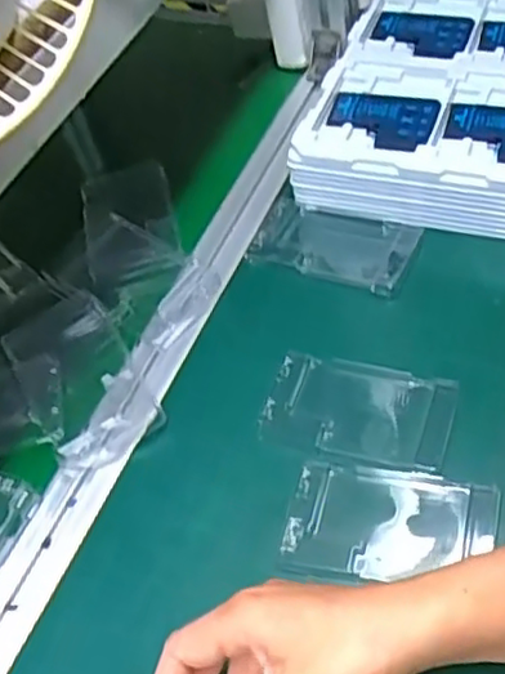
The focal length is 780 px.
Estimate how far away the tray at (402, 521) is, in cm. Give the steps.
Edges: (288, 514), (495, 542)
Real size ≈ 13.0 cm
Apparent size = √((495 - 288)² + (542 - 514)²) = 209 px
Depth = focal length · real size / apparent size = 780 · 13.0 / 209 = 48.5 cm
